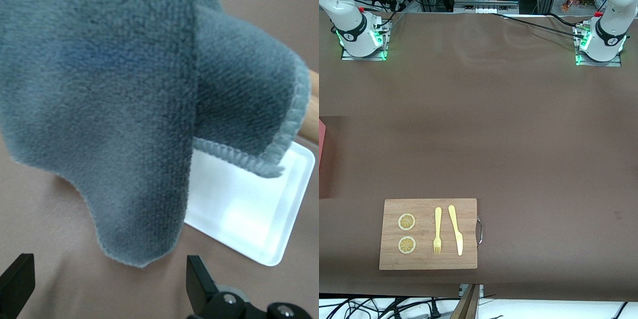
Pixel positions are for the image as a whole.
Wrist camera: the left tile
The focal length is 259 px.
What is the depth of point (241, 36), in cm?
8.6
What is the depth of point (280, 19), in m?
0.27
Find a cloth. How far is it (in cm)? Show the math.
Location: (105, 125)
Opposite edges: (2, 134), (297, 134)
Size in pixels = 297 - 2 = 295 px
True size ≈ 12.8 cm
Distance = focal length × true size / size in pixels = 259 × 12.8 / 295 = 11.2 cm
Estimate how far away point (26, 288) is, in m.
0.14
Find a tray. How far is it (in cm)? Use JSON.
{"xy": [252, 213], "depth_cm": 20.6}
